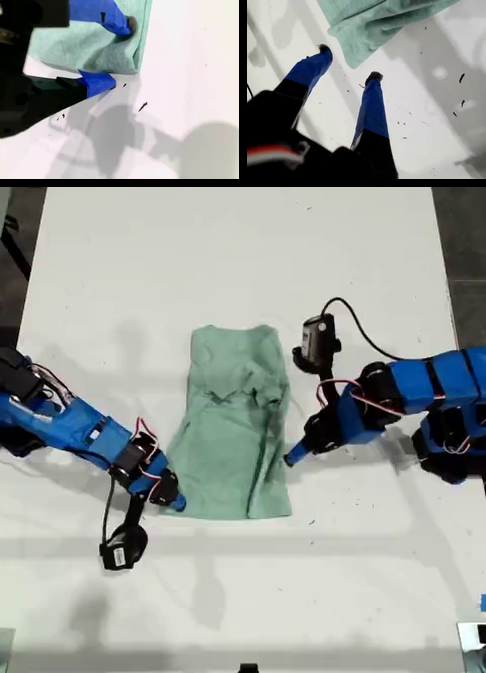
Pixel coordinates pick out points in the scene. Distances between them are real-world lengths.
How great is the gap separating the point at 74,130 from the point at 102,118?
2.6cm

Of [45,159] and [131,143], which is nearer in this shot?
[131,143]

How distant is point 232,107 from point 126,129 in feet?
0.17

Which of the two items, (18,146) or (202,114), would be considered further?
(18,146)

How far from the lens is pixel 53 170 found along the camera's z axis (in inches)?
4.27

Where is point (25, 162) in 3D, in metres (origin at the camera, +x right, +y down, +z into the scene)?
(-0.084, 0.063, 0.128)

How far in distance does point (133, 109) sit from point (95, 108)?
0.094ft

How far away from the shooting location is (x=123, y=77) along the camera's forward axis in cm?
8.8

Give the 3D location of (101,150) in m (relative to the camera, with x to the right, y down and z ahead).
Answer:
(-0.012, 0.037, 0.093)

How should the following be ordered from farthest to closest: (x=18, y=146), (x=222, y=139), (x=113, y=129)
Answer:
(x=18, y=146)
(x=113, y=129)
(x=222, y=139)

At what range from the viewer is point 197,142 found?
65mm

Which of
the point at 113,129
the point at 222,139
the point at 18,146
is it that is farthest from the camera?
the point at 18,146

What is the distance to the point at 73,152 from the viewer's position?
10.3 cm

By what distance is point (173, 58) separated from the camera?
0.07 meters

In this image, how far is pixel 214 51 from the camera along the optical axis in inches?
2.57

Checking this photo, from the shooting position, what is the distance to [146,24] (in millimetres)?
81

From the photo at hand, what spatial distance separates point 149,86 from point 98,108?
0.122 ft

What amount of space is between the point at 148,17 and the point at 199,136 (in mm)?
66

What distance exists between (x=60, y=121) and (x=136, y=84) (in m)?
0.07

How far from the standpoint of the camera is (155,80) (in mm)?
77

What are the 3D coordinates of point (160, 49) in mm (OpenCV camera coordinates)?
(21, -22, 77)

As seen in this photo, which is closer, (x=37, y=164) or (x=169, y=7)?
(x=169, y=7)

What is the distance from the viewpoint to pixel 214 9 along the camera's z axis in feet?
0.22
